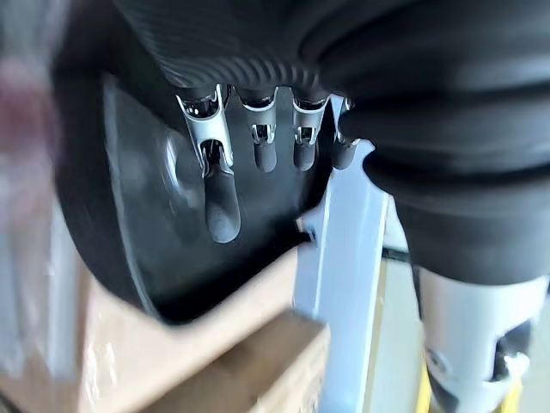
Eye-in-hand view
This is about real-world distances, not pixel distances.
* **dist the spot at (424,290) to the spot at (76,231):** 16.4 centimetres.
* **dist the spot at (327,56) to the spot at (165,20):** 4.2 centimetres.
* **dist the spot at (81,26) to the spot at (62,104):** 3.8 centimetres.
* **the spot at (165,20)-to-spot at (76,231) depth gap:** 7.6 centimetres.
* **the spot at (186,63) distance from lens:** 8.0 centimetres.
